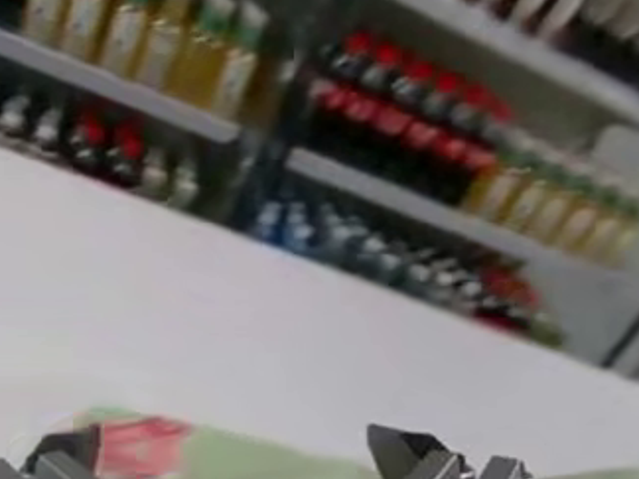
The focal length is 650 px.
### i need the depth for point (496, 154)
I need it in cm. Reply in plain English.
About 146.9 centimetres.

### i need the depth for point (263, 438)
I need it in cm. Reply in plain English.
About 34.5 centimetres.

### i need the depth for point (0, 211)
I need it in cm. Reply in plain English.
About 40.6 centimetres.

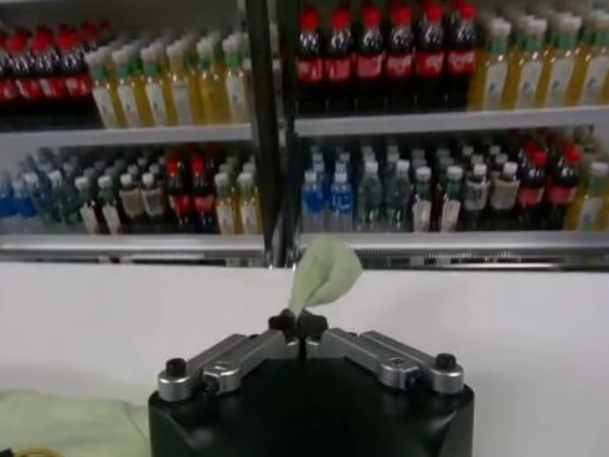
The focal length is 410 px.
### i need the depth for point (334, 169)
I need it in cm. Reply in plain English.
About 120.4 centimetres.

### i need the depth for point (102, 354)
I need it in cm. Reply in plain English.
About 31.6 centimetres.

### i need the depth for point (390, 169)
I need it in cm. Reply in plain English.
About 111.4 centimetres.

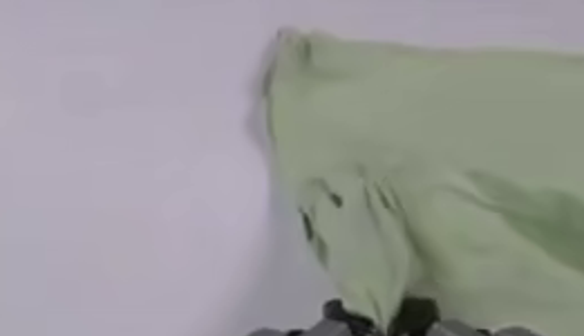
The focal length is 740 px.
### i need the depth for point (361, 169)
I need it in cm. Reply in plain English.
About 34.4 centimetres.

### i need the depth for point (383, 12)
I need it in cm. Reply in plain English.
About 53.2 centimetres.

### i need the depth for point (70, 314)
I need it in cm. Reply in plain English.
About 27.3 centimetres.

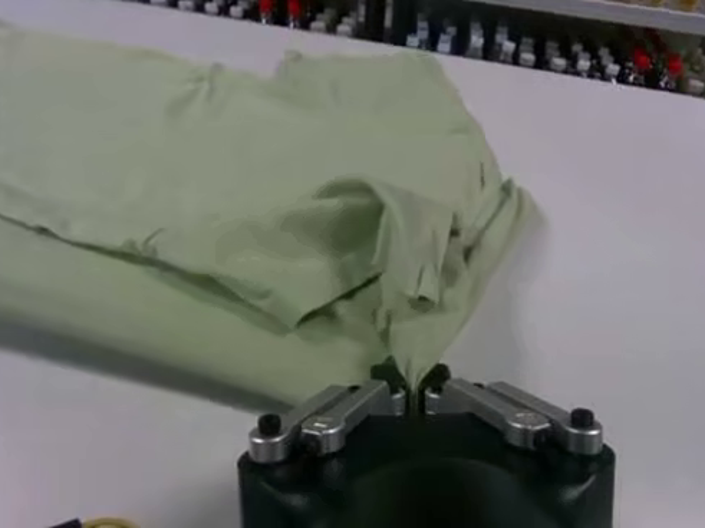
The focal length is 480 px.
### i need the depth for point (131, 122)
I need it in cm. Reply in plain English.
About 37.1 centimetres.

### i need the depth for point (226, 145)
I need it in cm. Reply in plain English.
About 35.3 centimetres.

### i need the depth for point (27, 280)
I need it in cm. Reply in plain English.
About 25.8 centimetres.

